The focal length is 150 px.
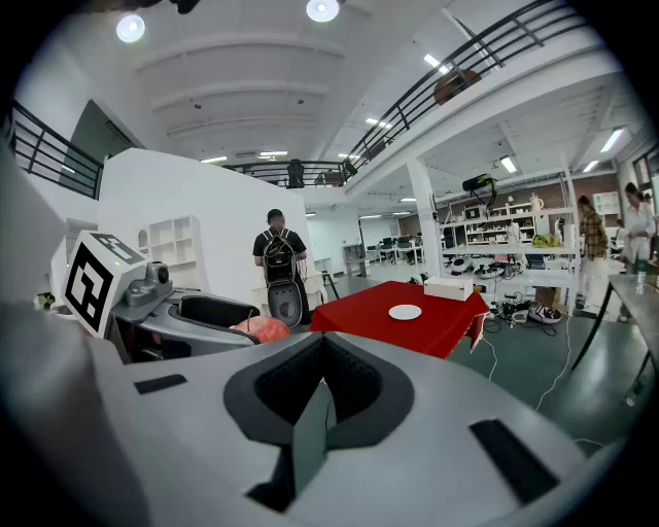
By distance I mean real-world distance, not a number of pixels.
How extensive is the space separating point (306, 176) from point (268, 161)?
10.373ft

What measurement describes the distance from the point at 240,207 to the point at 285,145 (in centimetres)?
572.1

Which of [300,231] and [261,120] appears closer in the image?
[300,231]

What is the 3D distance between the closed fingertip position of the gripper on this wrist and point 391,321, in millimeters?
660

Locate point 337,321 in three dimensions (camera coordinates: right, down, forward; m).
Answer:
(0.046, 0.320, 0.762)

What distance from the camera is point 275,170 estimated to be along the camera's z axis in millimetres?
3950

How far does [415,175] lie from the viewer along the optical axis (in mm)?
2268

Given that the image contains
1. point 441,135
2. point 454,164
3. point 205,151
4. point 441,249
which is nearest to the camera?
point 441,135

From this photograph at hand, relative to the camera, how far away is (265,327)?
15.5 cm

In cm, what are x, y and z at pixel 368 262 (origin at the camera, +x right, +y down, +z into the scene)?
(147.3, 14.3, 562.6)

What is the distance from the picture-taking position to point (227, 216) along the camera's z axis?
2.090 meters

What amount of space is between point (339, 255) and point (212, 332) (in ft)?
18.046

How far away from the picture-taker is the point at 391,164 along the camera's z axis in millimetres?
2654

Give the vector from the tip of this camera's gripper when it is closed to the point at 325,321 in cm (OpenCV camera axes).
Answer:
(-0.6, 29.9, 73.2)

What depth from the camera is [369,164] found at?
123.78 inches

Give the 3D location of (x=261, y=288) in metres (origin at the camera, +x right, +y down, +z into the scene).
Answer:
(-0.841, 0.372, 1.845)

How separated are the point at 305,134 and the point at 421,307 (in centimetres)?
724.9

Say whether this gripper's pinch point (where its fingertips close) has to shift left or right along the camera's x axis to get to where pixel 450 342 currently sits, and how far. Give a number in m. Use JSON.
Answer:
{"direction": "right", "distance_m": 0.478}

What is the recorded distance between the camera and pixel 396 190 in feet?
15.686

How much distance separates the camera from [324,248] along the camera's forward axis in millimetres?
5419

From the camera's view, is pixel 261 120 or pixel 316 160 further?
pixel 316 160

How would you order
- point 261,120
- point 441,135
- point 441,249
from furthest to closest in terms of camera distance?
1. point 261,120
2. point 441,249
3. point 441,135

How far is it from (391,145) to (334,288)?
2944 millimetres

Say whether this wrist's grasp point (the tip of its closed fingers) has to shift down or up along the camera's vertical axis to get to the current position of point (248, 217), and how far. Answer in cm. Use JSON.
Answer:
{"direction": "up", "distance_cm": 69.1}

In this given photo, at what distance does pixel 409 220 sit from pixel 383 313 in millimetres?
7202

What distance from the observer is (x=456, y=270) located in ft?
6.886

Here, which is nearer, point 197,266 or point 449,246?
point 197,266
